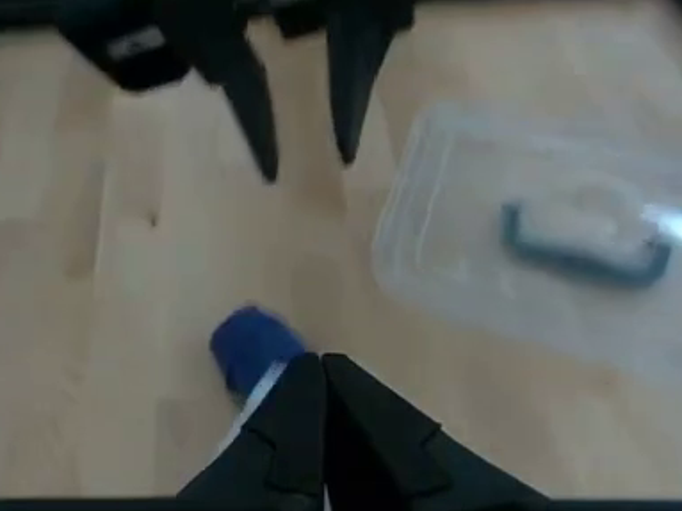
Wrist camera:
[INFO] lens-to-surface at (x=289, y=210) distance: 41 cm
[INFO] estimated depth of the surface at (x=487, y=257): 40 cm
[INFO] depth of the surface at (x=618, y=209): 43 cm
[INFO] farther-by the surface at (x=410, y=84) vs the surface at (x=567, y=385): 16 cm
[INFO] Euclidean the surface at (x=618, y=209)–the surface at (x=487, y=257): 11 cm
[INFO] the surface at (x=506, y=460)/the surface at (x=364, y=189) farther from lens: The surface at (x=364, y=189)
